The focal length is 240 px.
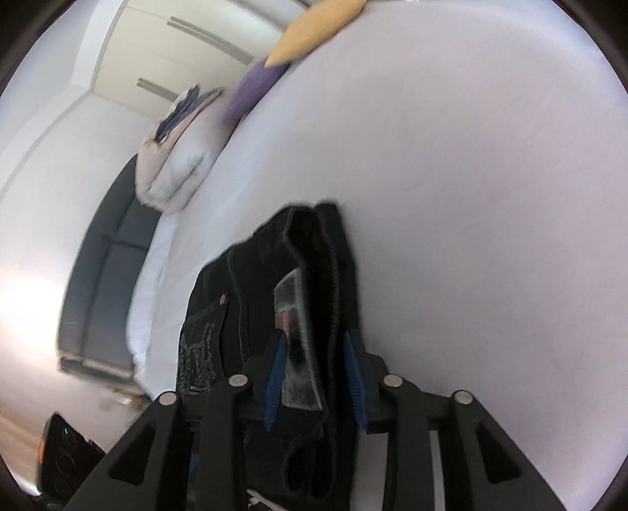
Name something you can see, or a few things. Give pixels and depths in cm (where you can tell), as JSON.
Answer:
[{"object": "folded pale duvet", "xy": [177, 157], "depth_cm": 87.0}, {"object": "jeans", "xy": [220, 299]}, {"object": "dark headboard", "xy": [102, 283]}]

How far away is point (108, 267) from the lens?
3.932 feet

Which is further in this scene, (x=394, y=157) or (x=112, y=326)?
(x=112, y=326)

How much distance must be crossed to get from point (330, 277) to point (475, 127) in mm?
128

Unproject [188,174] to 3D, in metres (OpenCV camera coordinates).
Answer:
(-0.590, -0.457, 0.952)

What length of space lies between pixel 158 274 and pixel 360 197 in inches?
50.01

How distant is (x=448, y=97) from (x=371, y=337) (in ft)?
0.57

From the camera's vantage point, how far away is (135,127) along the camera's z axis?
1.65 metres

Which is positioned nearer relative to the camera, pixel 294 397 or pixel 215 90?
pixel 294 397

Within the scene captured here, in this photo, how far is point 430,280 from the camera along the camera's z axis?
0.11 m

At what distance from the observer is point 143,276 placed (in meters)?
1.15

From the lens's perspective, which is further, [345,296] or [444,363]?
[345,296]

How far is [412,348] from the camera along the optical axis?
104 mm

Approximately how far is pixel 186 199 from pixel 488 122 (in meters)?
1.32

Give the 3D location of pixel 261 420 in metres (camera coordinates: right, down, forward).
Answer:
(-0.016, 0.045, 0.063)

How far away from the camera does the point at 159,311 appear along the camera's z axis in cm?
82.2

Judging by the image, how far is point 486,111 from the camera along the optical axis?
9.4 cm

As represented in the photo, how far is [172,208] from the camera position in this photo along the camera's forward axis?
119.2 cm
